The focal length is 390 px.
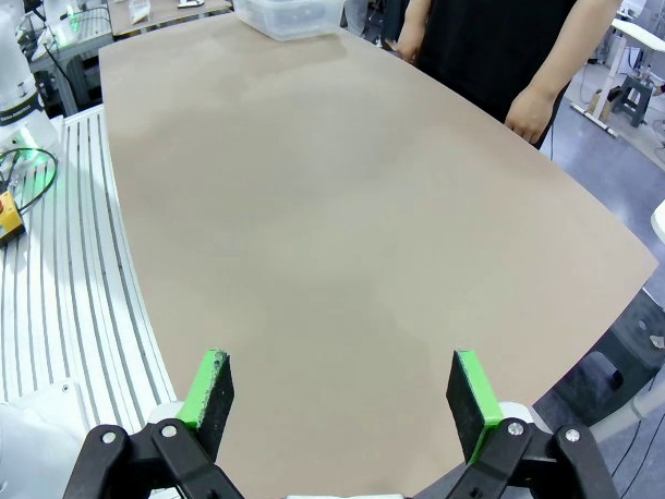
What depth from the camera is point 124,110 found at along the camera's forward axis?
604 millimetres

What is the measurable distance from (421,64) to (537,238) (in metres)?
0.69

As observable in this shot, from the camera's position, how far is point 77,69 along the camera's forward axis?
5.842 feet

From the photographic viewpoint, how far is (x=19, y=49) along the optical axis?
23.35 inches

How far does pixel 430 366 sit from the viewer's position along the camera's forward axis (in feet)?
1.07

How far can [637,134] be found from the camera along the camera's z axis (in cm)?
258.8

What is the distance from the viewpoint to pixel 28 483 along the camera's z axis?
0.28 m

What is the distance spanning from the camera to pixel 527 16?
630 mm

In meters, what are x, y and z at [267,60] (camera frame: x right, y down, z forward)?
(-0.132, -0.389, 0.737)

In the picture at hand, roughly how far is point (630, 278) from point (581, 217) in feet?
0.37

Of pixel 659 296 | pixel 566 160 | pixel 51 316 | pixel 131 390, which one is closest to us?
pixel 131 390

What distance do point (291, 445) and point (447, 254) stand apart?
253 mm

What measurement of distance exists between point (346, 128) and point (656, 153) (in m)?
3.38

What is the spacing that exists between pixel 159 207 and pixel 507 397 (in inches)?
16.86

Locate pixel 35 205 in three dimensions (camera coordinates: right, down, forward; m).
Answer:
(-0.620, -0.096, 0.651)

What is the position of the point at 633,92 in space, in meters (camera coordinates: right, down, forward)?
(2.884, -1.525, 2.741)

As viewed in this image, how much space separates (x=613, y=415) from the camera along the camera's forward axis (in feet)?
2.59

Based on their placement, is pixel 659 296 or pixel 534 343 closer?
pixel 534 343

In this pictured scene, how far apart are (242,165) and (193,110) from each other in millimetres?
190

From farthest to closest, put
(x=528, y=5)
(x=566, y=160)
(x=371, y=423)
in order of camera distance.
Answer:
(x=566, y=160) → (x=528, y=5) → (x=371, y=423)

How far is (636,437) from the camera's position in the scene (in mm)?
1019

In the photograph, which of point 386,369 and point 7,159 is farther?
point 7,159

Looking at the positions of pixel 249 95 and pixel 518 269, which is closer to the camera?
pixel 518 269
